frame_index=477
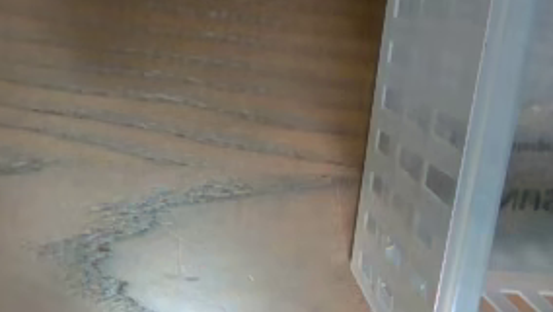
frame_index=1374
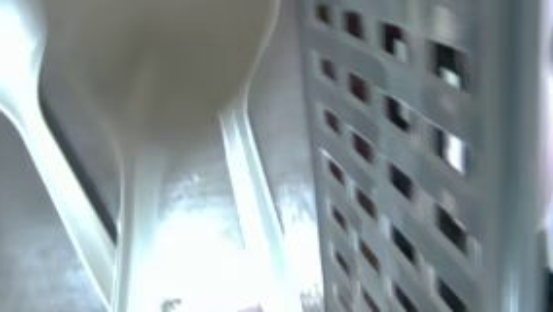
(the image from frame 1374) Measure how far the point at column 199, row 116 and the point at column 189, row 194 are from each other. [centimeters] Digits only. 2.3
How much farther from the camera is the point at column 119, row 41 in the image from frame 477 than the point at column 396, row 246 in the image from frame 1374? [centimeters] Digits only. 5.8
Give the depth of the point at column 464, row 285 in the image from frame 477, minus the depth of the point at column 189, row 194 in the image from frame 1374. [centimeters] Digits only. -4.2
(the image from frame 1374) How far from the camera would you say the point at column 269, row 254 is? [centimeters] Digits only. 19.2
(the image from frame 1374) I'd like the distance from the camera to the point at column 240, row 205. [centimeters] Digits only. 18.5
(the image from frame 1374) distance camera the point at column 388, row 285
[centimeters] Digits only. 14.3
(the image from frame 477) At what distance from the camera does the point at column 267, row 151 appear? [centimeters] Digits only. 21.3
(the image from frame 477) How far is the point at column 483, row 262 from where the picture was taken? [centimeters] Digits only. 13.9
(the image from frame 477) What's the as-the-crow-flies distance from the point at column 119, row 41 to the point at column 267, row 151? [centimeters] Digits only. 6.0
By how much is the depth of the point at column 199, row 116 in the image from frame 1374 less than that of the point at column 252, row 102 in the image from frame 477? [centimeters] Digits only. 3.4
